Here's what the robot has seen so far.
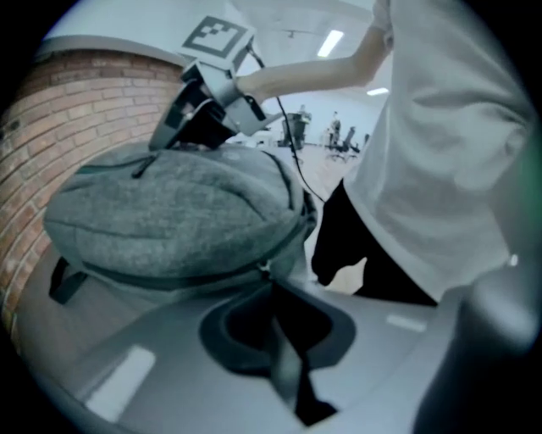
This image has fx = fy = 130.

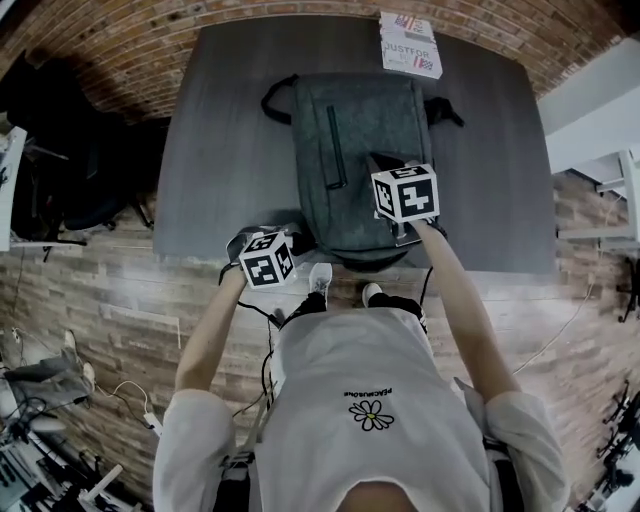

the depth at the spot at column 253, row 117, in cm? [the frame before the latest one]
Along the camera's viewing axis, the spot at column 253, row 117 is 13.1 cm out.
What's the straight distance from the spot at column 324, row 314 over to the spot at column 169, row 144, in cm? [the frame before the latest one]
The spot at column 169, row 144 lies at a distance from the spot at column 324, row 314 of about 21.6 cm.
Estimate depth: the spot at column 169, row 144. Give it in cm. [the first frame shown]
The spot at column 169, row 144 lies at roughly 11.8 cm from the camera.
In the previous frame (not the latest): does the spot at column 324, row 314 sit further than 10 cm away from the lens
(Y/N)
N
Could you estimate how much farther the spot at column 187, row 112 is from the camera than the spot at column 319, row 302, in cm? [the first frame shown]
The spot at column 187, row 112 is farther from the camera than the spot at column 319, row 302 by 3.6 cm.
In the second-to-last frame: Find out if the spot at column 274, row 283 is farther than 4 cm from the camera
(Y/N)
Y
